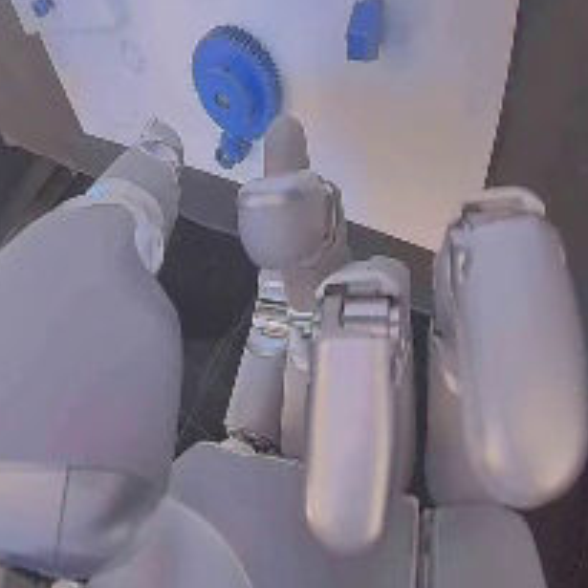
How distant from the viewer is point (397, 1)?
14.3 centimetres

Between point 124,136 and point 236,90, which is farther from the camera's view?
point 124,136

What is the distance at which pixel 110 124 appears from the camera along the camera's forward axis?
32.1 centimetres

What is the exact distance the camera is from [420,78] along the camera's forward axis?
16.2 centimetres

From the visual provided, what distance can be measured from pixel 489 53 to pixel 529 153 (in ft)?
0.150

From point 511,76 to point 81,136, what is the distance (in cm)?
40.5

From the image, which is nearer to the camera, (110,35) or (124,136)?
(110,35)

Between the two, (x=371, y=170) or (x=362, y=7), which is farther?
(x=371, y=170)

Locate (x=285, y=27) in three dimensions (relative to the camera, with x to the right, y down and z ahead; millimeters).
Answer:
(-1, -107, 177)

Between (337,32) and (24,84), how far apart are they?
1.383ft

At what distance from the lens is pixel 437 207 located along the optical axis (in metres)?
0.203

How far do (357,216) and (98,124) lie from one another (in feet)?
0.863

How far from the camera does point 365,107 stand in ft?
0.615

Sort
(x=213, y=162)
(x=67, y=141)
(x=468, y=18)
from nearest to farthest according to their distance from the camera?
1. (x=468, y=18)
2. (x=213, y=162)
3. (x=67, y=141)

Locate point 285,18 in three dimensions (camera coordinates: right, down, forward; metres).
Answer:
(-0.001, -0.108, 0.173)

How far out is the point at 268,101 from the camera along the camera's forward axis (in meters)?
0.203

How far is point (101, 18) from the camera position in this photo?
0.704 feet

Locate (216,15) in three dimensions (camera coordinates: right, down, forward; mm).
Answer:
(-40, -124, 191)

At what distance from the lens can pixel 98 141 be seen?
358 mm

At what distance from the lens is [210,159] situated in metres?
0.278

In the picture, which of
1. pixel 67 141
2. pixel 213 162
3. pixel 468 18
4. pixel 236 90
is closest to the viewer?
pixel 468 18

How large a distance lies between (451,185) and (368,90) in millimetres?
57
